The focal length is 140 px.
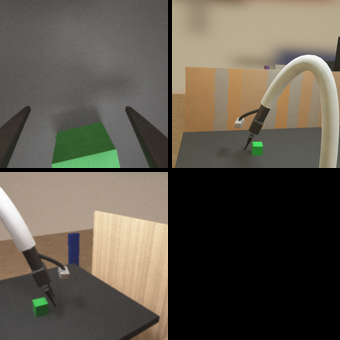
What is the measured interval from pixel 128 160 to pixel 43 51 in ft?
0.46

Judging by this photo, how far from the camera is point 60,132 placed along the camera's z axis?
0.461 feet

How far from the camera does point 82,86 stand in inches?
5.41

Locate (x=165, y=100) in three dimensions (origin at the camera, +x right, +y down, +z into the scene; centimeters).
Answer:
(8.0, 1.7, 14.8)

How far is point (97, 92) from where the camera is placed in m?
0.14

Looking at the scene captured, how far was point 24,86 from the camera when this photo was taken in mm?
132

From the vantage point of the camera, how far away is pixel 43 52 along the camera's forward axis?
12.9cm

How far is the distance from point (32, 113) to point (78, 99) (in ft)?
0.15

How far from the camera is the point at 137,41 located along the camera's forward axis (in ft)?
0.45

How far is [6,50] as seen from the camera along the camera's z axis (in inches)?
4.95

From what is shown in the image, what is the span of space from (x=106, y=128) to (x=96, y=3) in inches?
4.63

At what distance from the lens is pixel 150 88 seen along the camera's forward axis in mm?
144

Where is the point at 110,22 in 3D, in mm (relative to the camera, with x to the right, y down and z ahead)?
(24, -56, 131)

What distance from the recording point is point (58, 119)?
0.14 m

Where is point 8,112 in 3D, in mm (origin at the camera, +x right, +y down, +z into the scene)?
(-74, 28, 134)
